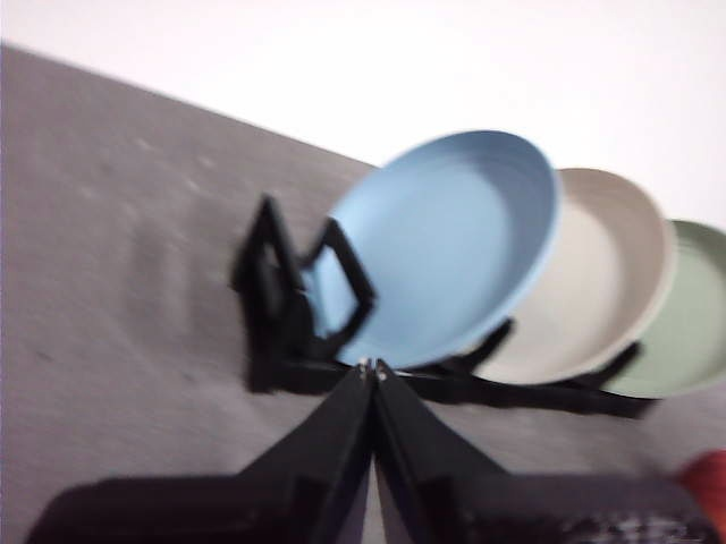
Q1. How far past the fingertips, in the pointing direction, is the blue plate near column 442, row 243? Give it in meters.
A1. 0.250

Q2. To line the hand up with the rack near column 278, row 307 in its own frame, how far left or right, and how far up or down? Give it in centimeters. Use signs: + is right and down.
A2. -5.5, 5.3

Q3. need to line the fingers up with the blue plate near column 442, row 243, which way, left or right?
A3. right

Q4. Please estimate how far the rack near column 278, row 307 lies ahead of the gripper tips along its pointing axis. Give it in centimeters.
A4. 16.1

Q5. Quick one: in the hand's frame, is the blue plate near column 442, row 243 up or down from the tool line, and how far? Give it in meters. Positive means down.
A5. 0.041

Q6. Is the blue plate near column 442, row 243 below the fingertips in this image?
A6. no

